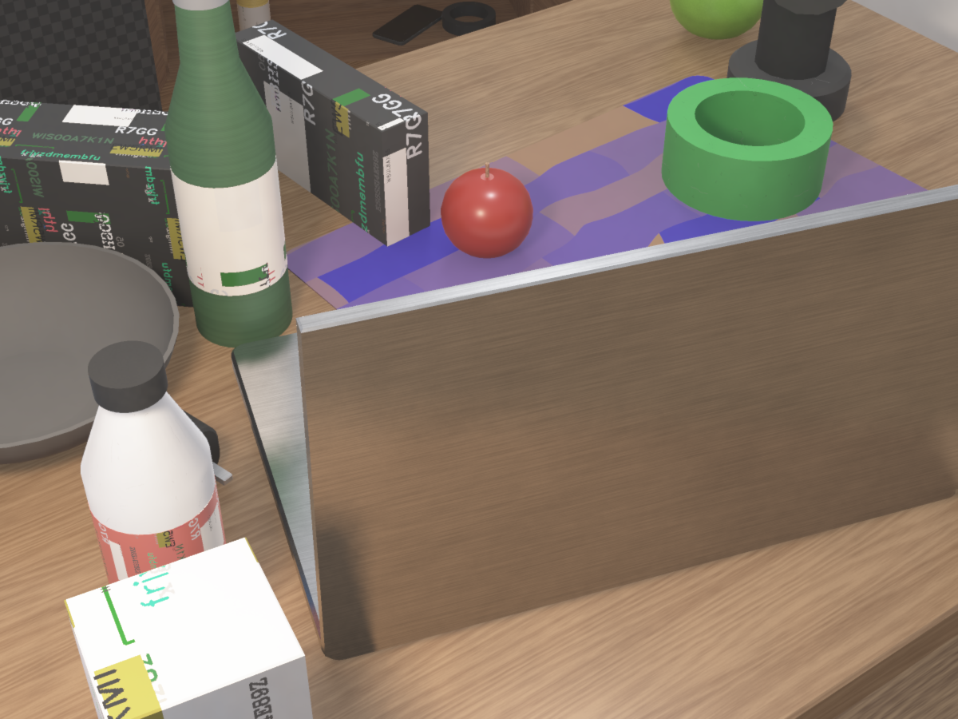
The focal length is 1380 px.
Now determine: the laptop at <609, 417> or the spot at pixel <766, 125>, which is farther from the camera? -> the spot at pixel <766, 125>
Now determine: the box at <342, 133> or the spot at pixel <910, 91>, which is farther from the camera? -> the spot at pixel <910, 91>
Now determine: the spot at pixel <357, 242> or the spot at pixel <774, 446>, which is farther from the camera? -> the spot at pixel <357, 242>
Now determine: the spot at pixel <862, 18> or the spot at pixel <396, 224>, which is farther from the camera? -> the spot at pixel <862, 18>
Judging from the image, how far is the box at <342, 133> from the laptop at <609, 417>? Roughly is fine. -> 38 centimetres
